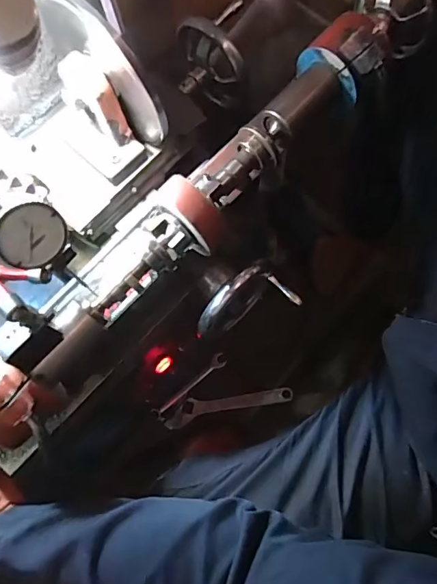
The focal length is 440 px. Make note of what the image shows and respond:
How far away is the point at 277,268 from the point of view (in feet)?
3.260

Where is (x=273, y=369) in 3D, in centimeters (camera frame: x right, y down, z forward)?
(13.1, 18.7, 103.7)

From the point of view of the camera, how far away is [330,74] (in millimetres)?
476

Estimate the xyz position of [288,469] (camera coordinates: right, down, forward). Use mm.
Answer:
(75, 191, 467)

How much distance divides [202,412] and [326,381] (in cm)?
31.3

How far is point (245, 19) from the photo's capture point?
4.910 feet

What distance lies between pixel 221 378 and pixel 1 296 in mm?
688

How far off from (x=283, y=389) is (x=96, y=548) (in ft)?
2.215

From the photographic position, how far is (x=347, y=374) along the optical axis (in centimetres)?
107.3

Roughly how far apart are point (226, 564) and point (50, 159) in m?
0.555

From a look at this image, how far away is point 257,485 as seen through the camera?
0.454 metres

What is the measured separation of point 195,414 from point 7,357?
655mm

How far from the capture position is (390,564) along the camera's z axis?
275 millimetres

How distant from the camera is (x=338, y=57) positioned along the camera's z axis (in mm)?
457

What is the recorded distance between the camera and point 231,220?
66.1 centimetres

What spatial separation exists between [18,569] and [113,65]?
473 millimetres

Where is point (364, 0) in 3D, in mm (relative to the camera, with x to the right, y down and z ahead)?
(175, -344, 538)

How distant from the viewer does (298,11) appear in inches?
60.14

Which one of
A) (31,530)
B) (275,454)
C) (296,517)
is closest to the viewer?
(31,530)

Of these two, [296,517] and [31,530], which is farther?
[296,517]

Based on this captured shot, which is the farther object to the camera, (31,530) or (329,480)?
(329,480)

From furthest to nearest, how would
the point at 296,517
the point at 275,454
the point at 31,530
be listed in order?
the point at 275,454, the point at 296,517, the point at 31,530

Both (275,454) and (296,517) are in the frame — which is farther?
(275,454)
